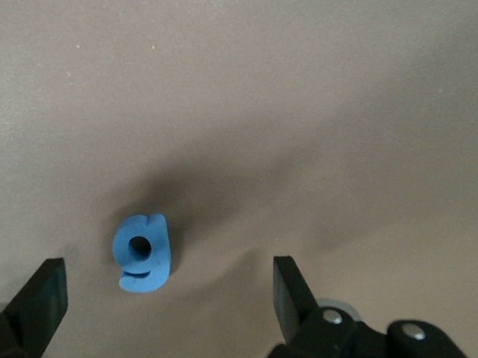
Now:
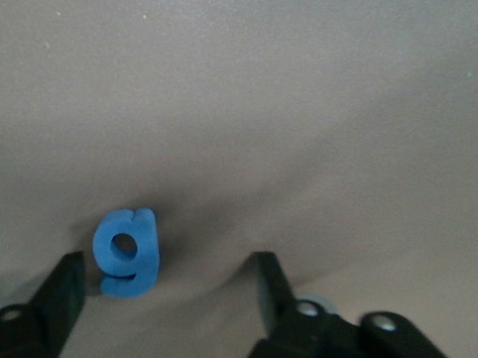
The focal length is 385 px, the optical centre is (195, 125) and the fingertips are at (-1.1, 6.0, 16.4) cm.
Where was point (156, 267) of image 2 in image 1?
[168, 265]
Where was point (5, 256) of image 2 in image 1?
[22, 246]
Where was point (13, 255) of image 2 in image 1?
[30, 245]
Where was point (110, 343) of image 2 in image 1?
[129, 332]
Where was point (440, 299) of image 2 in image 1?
[434, 272]
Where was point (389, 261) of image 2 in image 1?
[386, 239]
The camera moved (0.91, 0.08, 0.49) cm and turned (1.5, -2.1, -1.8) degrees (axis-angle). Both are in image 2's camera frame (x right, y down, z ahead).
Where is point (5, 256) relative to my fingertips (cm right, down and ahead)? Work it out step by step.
Match in image 1: (22, 246)
Lens distortion: small
With the camera's turn undone = (22, 246) rotated by (-1.5, 2.1, 1.8) degrees = (34, 250)
Shift in x = 34 - 5 = 29 px
Pixels from centre = 34 - 195 = -161 px
Depth = (focal length * move right - pixels from centre * move ahead) / shift = (385 * 0.91 - (-161) * 0.49) / 29 = (350.35 - (-78.89)) / 29 = 429.24 / 29 = 14.8 cm
Right of the camera = (x - centre x) * depth / focal length = (5 - 195) * 14.8 / 385 = -7.3 cm
Down from the camera = (y - centre y) * depth / focal length = (256 - 125) * 14.8 / 385 = 5.0 cm
From the fingertips = (right, down, depth) - fingertips = (-7.3, 5.0, 14.8) - (-1.1, 6.0, 16.4) = (-6.2, -1.0, -1.6) cm
Between the fingers? no
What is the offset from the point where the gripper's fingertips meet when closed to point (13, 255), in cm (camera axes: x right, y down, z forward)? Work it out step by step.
Match in image 1: (30, 245)
Lens distortion: small
With the camera's turn undone = (30, 245) rotated by (-1.5, 2.1, 1.8) degrees = (41, 249)
Shift in x = 41 - 13 = 28 px
Pixels from centre = 41 - 195 = -154 px
Depth = (focal length * move right - pixels from centre * move ahead) / shift = (385 * 0.91 - (-154) * 0.49) / 28 = (350.35 - (-75.46)) / 28 = 425.81 / 28 = 15.2 cm
Right of the camera = (x - centre x) * depth / focal length = (13 - 195) * 15.2 / 385 = -7.2 cm
Down from the camera = (y - centre y) * depth / focal length = (255 - 125) * 15.2 / 385 = 5.1 cm
From the fingertips = (right, down, depth) - fingertips = (-7.2, 5.1, 15.2) - (-1.1, 6.0, 16.4) = (-6.1, -0.9, -1.2) cm
Between the fingers? no
